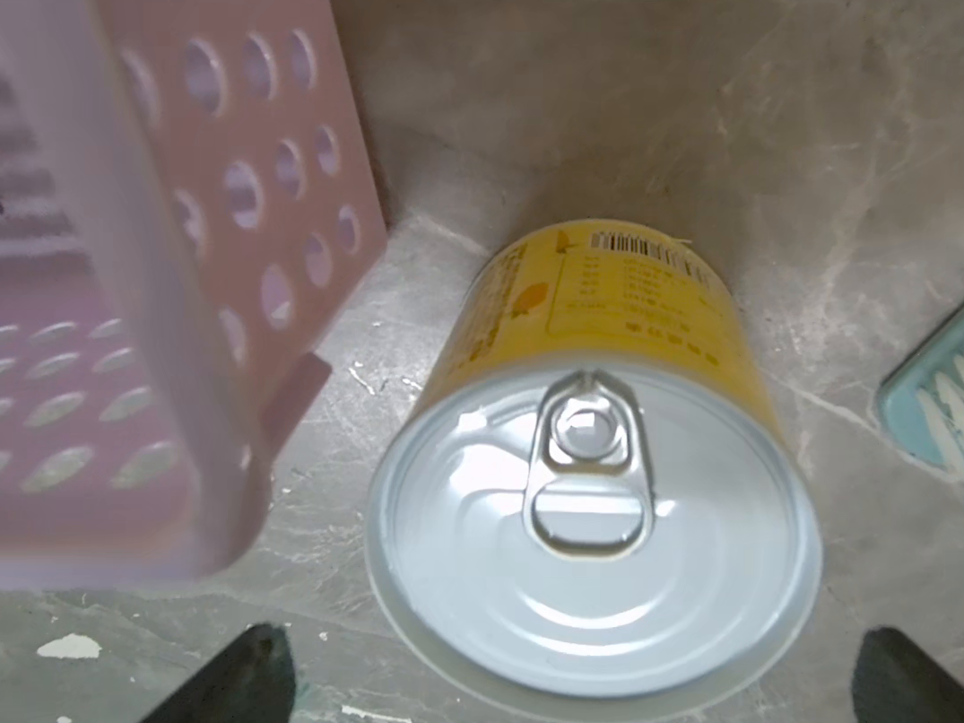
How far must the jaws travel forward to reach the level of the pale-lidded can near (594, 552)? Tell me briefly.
13 millimetres forward.
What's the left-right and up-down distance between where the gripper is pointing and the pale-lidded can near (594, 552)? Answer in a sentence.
That's 5 millimetres to the right and 8 millimetres up.
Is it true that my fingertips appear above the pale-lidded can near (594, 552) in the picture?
No.
